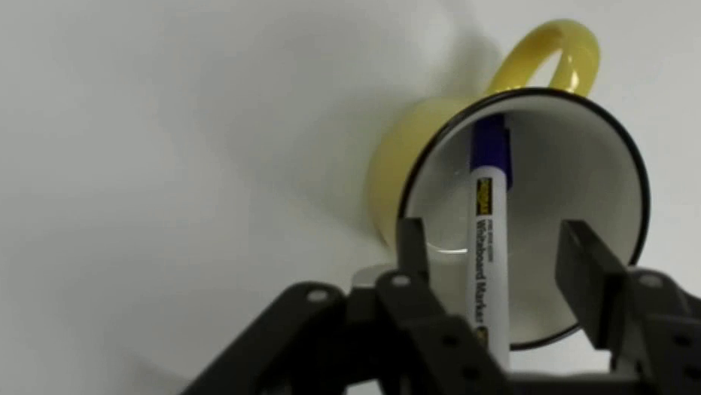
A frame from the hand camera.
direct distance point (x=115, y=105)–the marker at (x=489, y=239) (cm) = 17
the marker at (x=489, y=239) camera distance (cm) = 19
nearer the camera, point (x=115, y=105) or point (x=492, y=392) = point (x=492, y=392)
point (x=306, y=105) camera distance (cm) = 26
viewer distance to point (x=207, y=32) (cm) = 24
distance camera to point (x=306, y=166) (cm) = 26
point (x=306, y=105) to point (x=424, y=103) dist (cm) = 6
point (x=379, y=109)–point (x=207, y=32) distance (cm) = 8
